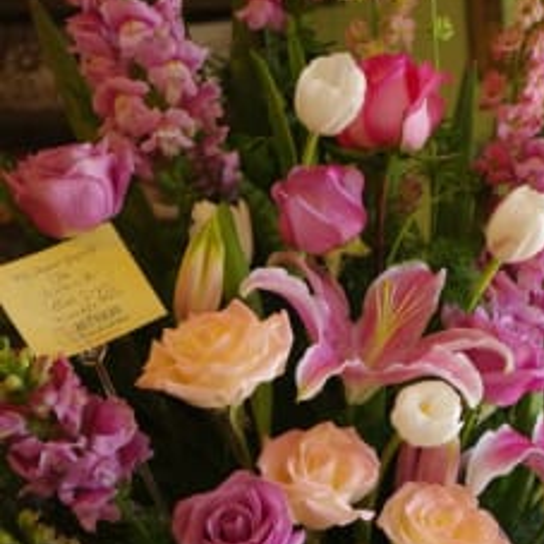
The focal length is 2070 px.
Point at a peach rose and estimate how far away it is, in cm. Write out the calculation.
Location: (219, 355)
Edges: (137, 379), (291, 334)
Size in the image = √((291 - 137)² + (379 - 334)²) = 160 px
Real size ≈ 8.9 cm
Depth = focal length · real size / size in the image = 2070 · 8.9 / 160 = 115.1 cm
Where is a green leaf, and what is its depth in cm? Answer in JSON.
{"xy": [65, 75], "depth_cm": 143.2}
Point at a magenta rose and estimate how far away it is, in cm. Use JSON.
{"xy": [236, 533], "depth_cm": 113.7}
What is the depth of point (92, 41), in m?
1.26
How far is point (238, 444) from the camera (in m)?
1.24
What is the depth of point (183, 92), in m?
1.26
